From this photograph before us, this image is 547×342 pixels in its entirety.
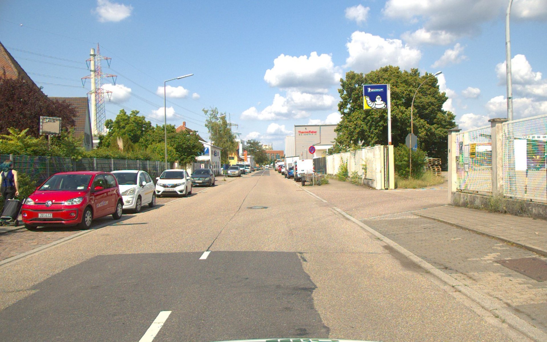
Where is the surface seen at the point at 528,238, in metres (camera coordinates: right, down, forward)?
(4.56, 1.22, 8.39)

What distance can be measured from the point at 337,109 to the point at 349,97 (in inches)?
83.9

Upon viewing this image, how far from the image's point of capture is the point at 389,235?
1008 cm

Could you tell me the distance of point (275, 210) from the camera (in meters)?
16.2

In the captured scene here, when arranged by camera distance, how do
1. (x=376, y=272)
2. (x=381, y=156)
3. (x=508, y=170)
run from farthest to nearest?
1. (x=381, y=156)
2. (x=508, y=170)
3. (x=376, y=272)

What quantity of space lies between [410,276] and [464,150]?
9.77 metres

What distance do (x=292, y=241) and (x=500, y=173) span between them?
6.65 m

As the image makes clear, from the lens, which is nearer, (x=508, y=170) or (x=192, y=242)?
(x=192, y=242)

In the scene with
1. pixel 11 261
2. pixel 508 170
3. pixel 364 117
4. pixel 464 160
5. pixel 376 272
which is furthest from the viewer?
pixel 364 117

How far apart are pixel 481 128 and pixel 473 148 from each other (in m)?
0.75

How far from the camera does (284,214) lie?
14.9 meters

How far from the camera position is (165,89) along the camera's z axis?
38169mm

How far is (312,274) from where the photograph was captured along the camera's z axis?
671 cm

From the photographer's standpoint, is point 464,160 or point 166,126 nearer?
point 464,160

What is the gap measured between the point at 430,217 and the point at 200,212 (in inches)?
313

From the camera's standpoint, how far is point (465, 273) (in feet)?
21.7

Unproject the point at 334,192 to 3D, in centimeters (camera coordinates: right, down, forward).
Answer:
(304, 127, 2491)

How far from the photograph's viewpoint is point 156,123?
58503 millimetres

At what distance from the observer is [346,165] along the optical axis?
3777 cm

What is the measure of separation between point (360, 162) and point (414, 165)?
3.70 meters

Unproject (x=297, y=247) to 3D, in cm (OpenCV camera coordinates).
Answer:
(37, 145, 886)

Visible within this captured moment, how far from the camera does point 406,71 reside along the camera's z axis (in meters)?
61.7

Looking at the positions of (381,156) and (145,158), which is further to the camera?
(145,158)
